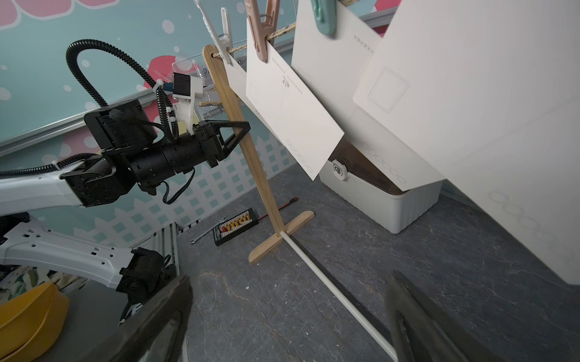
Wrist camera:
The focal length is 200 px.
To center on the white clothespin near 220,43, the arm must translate left.
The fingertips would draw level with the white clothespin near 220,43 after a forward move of 0.237 metres.
